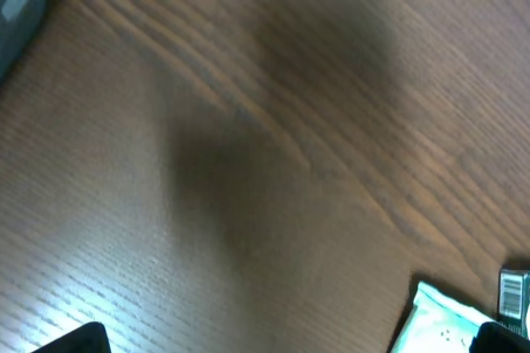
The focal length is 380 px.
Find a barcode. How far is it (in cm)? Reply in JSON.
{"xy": [511, 281], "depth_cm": 28.0}
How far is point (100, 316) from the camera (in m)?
0.212
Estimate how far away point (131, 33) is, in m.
0.217
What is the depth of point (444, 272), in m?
0.275
